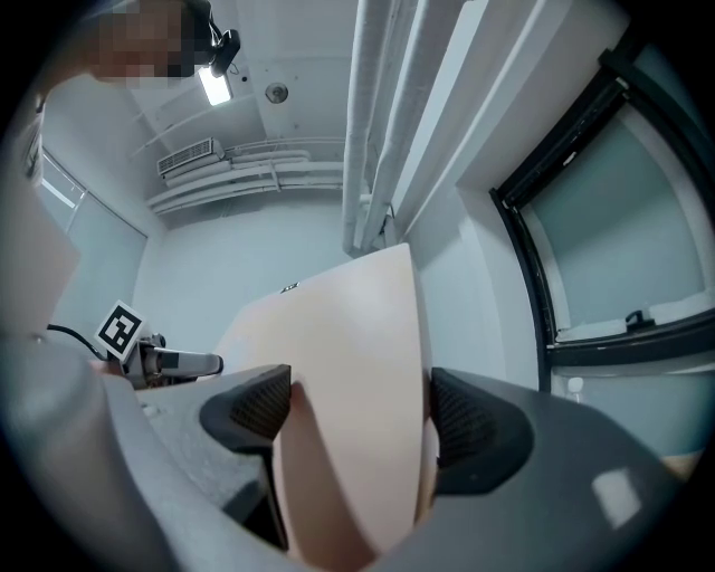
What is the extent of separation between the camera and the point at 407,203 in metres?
1.217

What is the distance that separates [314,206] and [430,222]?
152.5 cm

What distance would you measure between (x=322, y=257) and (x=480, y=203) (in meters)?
1.500

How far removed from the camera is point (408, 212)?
1.321 m

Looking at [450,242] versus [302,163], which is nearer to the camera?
[450,242]

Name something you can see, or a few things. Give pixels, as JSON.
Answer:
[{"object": "folder", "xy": [358, 335]}]

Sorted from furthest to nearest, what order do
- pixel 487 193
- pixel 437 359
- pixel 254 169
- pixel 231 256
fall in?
pixel 231 256
pixel 254 169
pixel 437 359
pixel 487 193

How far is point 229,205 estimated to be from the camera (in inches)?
74.81

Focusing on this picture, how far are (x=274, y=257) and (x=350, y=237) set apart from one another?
883 millimetres

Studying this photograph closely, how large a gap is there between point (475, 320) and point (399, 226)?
108.7cm

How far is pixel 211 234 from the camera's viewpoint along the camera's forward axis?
1743 millimetres

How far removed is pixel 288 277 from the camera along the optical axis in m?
1.694

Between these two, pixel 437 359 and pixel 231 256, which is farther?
pixel 231 256

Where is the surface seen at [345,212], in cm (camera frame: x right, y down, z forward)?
(-9.6, -56.8, 123.8)

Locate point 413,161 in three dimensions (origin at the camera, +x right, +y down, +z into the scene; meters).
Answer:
(0.358, -0.804, 0.911)

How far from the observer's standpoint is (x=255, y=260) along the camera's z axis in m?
1.706

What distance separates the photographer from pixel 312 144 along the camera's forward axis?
162.0 cm

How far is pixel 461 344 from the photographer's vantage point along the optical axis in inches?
32.02
